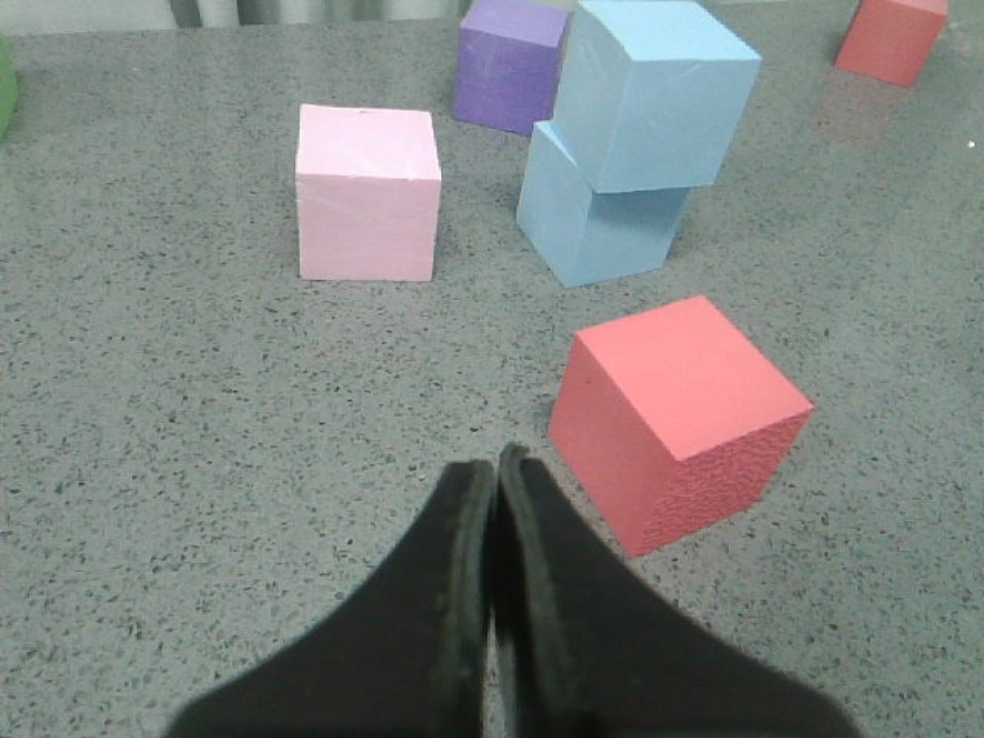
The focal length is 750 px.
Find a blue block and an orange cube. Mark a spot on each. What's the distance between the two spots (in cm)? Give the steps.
Blue block: at (657, 80), depth ≈ 30.1 cm
Orange cube: at (674, 422), depth ≈ 24.4 cm
Offset across the image ≈ 12.9 cm
Depth offset = 30.1 − 24.4 = 5.7 cm
Total distance = √(offset across the image² + depth offset²) = √(12.9² + 5.7²) = 14.1 cm
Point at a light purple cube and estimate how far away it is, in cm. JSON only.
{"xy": [511, 39], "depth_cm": 44.6}
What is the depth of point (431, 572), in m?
0.082
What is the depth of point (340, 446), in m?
0.294
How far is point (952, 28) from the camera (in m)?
0.740
